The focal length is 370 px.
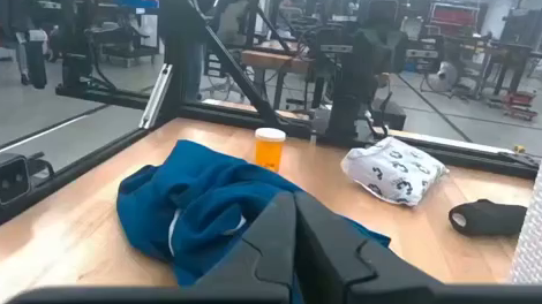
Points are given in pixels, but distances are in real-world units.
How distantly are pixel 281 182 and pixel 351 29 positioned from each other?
0.326 metres

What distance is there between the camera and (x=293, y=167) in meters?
0.615

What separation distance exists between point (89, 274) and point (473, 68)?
529.5 centimetres

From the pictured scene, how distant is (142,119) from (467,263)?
1.902ft

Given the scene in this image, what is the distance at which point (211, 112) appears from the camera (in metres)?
0.791

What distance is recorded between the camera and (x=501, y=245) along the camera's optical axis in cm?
47.2

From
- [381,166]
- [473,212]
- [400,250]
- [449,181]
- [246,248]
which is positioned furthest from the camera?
[449,181]

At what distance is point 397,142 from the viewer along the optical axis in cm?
65.7

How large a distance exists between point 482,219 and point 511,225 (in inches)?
1.70

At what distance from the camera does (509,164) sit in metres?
0.725

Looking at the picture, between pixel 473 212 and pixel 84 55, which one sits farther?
pixel 84 55

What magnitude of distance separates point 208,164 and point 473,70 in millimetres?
5165

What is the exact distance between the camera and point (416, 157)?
2.038 ft

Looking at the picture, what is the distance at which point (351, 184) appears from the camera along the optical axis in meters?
0.581

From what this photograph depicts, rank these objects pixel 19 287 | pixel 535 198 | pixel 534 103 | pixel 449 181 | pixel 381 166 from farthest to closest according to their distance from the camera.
pixel 534 103 > pixel 449 181 > pixel 381 166 > pixel 19 287 > pixel 535 198

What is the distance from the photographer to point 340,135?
0.742 metres

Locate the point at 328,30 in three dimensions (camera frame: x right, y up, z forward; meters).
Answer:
(0.086, 0.185, 0.571)

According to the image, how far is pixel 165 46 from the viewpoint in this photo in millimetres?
742

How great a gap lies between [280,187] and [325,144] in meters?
0.391

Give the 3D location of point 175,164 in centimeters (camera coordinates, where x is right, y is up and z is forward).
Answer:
(-9.8, -1.2, 38.4)

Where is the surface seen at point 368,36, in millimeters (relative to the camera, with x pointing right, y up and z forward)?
(143, 171, 556)

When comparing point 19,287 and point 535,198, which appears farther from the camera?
point 19,287

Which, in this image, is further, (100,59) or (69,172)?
(100,59)
